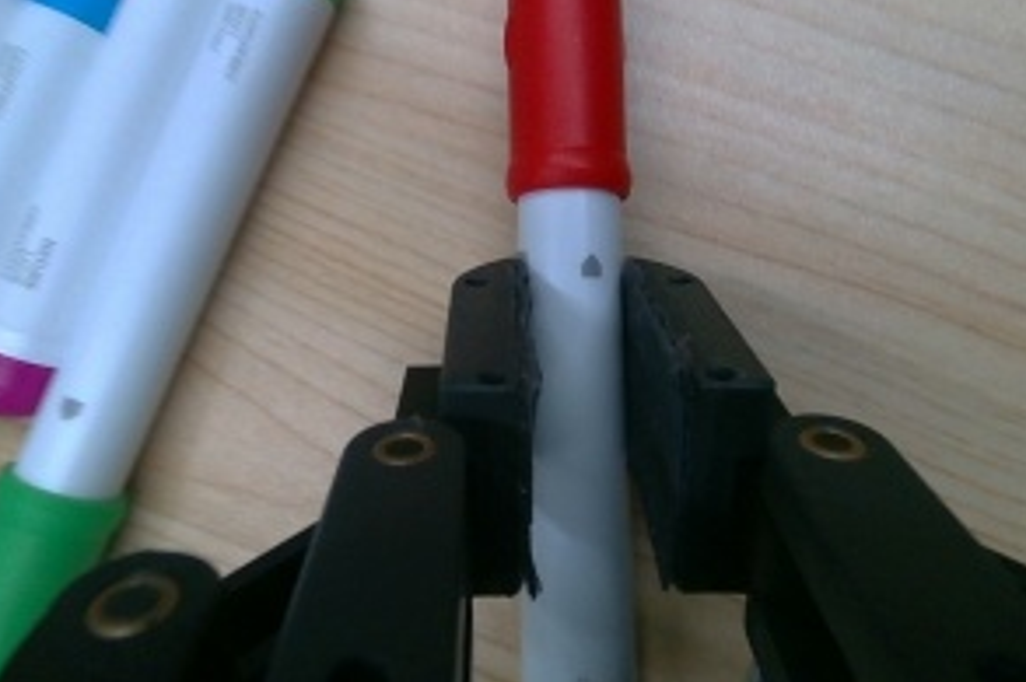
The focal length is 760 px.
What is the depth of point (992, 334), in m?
0.110
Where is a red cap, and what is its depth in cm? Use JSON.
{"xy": [562, 36], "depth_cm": 9.0}
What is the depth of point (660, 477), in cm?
7.9
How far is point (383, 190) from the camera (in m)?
0.120
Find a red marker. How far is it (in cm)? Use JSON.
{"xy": [565, 99], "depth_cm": 8.9}
